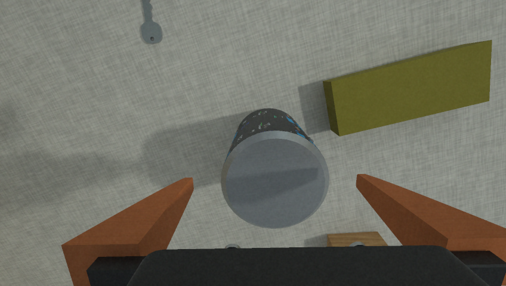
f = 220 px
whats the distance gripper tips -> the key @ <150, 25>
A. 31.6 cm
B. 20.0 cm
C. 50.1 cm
B
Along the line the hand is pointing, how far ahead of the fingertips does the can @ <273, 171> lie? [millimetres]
20 mm
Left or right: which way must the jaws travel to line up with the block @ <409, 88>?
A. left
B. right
B
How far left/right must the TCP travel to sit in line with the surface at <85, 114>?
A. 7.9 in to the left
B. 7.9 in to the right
A
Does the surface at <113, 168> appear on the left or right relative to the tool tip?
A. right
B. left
B
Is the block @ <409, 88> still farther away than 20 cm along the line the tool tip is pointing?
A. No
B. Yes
A
